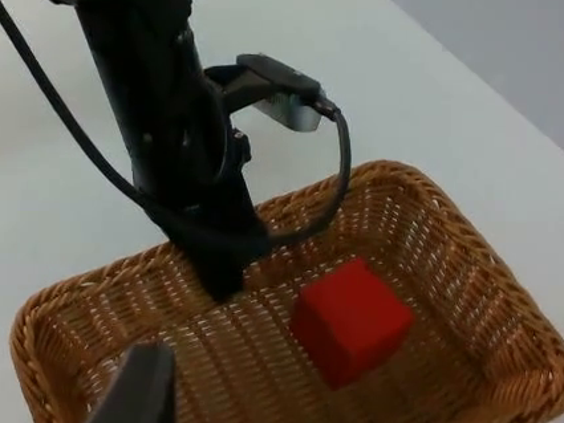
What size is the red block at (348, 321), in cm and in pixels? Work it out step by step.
True span ≈ 6.8 cm
Endpoints: (306, 351), (392, 291)
Span in pixels = √((392 − 306)² + (351 − 291)²) = 105 px
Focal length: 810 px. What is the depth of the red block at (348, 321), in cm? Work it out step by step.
Distance = focal length × true span ÷ span in pixels = 810 × 6.8 ÷ 105 = 52.5 cm
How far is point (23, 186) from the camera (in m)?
0.61
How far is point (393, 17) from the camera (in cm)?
74.5
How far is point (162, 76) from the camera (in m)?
0.39
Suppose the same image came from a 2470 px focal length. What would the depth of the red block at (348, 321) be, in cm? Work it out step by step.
Distance = focal length × true span ÷ span in pixels = 2470 × 6.8 ÷ 105 = 160.0 cm
